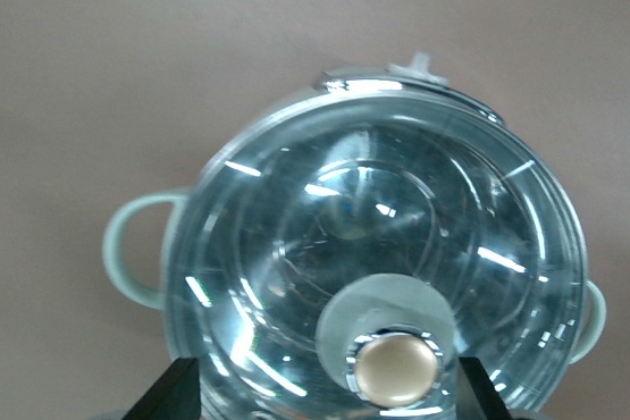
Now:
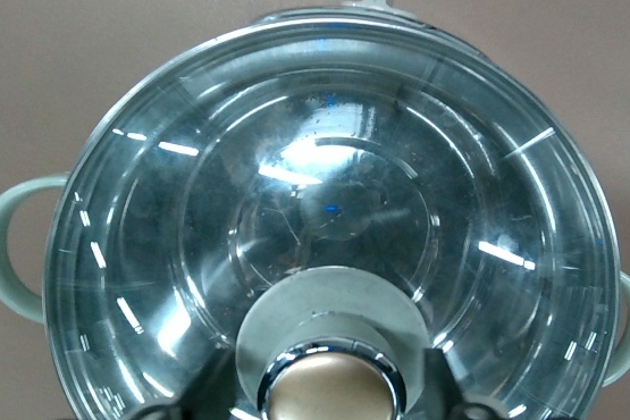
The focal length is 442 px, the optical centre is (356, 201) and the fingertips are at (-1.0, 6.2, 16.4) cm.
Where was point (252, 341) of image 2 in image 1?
[333, 325]
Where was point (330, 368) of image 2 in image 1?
[398, 345]
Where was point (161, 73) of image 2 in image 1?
[268, 127]
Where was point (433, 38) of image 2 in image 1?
[461, 106]
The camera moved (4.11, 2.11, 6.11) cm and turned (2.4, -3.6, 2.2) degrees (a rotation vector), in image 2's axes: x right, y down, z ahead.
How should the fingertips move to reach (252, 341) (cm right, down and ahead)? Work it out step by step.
Same point in image 1: (333, 325)
Lens distortion: small
With the camera's turn undone = (333, 325) rotated by (-2.4, 3.6, -2.2) degrees = (366, 345)
Shift in x = 366 - 252 = 114 px
Pixels from centre = 366 - 356 = 10 px
Depth = (focal length * move right - pixels from centre * move ahead) / shift = (442 * 4.11 - 10 * 6.11) / 114 = (1816.62 - 61.1) / 114 = 1755.52 / 114 = 15.4 cm
Right of the camera = (x - centre x) * depth / focal length = (252 - 356) * 15.4 / 442 = -3.6 cm
Down from the camera = (y - centre y) * depth / focal length = (341 - 201) * 15.4 / 442 = 4.9 cm
Offset = (right, down, depth) - fingertips = (-3.6, 4.9, 15.4) - (-1.0, 6.2, 16.4) = (-2.6, -1.3, -1.0) cm
Between the fingers? maybe
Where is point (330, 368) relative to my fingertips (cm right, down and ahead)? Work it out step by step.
Same point in image 1: (398, 345)
Lens distortion: small
With the camera's turn undone = (398, 345) rotated by (-2.4, 3.6, -2.2) degrees = (433, 365)
Shift in x = 433 - 330 = 103 px
Pixels from centre = 433 - 356 = 77 px
Depth = (focal length * move right - pixels from centre * move ahead) / shift = (442 * 4.11 - 77 * 6.11) / 103 = (1816.62 - 470.47) / 103 = 1346.15 / 103 = 13.1 cm
Right of the camera = (x - centre x) * depth / focal length = (330 - 356) * 13.1 / 442 = -0.8 cm
Down from the camera = (y - centre y) * depth / focal length = (368 - 201) * 13.1 / 442 = 4.9 cm
Offset = (right, down, depth) - fingertips = (-0.8, 4.9, 13.1) - (-1.0, 6.2, 16.4) = (0.2, -1.3, -3.3) cm
Between the fingers? maybe
